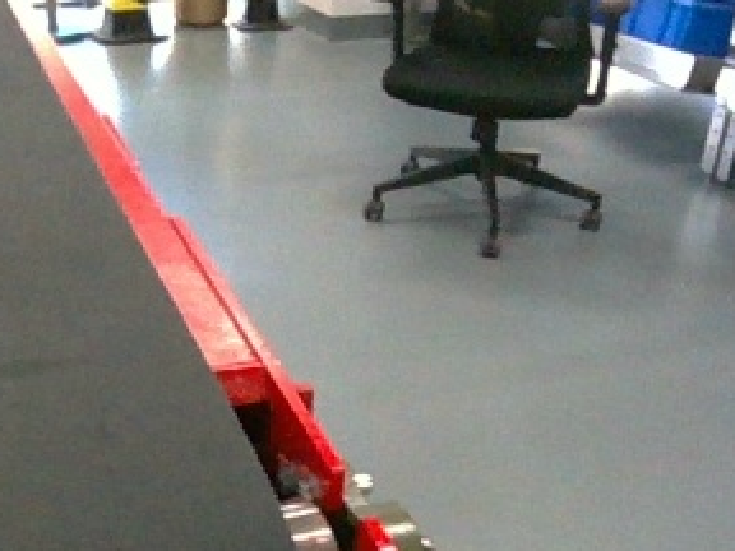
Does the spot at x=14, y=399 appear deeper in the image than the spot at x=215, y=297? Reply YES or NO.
NO

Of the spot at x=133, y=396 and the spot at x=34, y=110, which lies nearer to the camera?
Pretty sure it's the spot at x=133, y=396.

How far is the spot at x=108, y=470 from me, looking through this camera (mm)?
The camera is 468 millimeters from the spot at x=108, y=470.

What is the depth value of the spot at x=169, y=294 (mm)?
Depth: 638 millimeters.

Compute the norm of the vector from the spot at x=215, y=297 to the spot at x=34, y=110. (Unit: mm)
Best guess: 443 millimeters.

